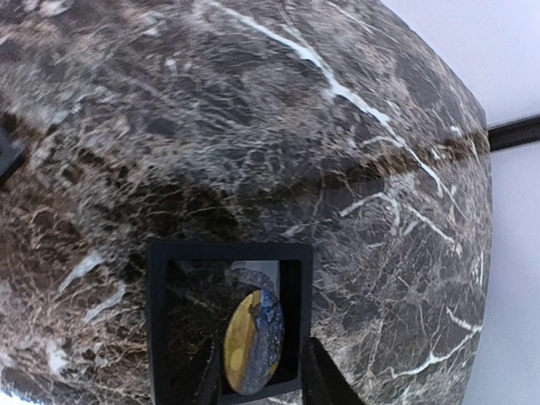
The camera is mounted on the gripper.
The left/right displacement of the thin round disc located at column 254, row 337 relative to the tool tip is 0.4 centimetres left.
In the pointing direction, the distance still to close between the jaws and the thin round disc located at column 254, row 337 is 1.1 centimetres.
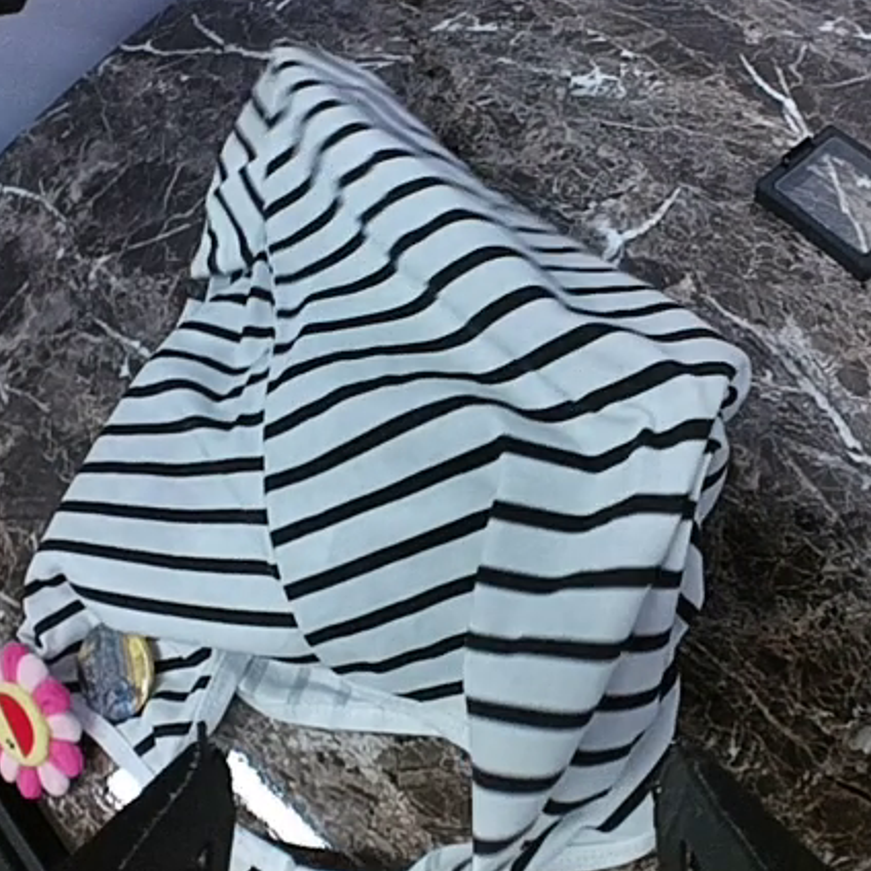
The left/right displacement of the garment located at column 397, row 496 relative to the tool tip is 1.6 centimetres left.
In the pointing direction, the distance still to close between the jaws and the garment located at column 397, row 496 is 12.3 centimetres.
